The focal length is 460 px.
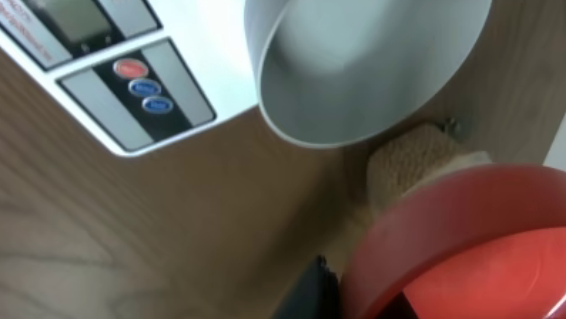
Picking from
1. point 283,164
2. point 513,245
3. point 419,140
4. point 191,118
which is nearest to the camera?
point 513,245

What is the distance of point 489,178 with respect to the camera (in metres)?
0.079

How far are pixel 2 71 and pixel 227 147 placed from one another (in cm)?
14.5

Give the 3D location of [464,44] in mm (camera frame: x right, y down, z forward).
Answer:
(91, -58, 221)

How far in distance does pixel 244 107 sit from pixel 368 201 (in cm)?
27.3

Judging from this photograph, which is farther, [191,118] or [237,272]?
[237,272]

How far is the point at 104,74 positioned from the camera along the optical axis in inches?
9.11

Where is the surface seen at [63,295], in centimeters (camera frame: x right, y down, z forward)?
(-16.7, 10.4, 39.2)

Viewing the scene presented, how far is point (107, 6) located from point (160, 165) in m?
0.139

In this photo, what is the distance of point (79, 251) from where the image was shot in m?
0.357

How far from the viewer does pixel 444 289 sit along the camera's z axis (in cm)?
9.9

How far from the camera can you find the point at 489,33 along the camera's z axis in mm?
367

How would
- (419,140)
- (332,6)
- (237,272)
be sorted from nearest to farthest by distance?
(332,6) < (419,140) < (237,272)

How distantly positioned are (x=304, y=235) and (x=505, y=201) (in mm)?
439

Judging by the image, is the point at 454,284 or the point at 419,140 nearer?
the point at 454,284

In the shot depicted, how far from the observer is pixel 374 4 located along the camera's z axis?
23.4 cm

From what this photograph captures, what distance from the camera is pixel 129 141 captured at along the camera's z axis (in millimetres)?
275

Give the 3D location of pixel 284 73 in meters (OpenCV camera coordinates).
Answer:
(0.001, -0.044, 0.234)

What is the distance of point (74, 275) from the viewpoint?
0.378 metres

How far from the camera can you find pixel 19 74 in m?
0.233

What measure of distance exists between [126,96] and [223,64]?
0.051 metres

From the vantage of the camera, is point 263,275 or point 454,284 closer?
point 454,284

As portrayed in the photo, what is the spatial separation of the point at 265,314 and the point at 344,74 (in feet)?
1.494
